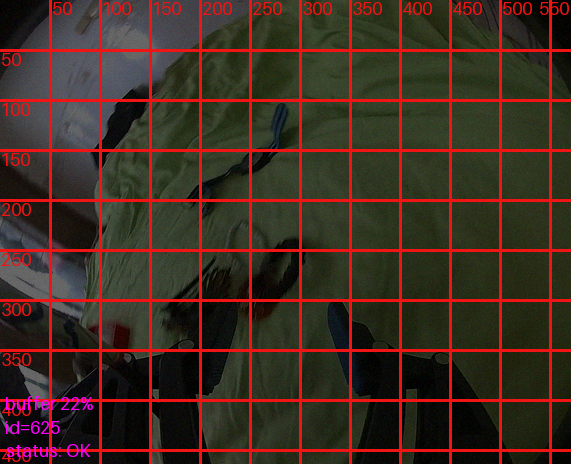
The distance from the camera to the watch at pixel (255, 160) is 27.1 cm.
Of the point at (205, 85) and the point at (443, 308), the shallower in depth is the point at (443, 308).
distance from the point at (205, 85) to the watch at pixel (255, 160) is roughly 19.0 cm
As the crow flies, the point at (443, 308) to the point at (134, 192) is 62.4 cm.
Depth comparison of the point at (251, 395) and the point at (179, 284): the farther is the point at (179, 284).
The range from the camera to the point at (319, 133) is 22.0 cm.
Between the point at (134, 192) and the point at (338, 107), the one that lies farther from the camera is the point at (134, 192).
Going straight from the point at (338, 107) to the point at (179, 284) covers 28.6 cm.
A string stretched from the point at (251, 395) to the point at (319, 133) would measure 26.5 cm.
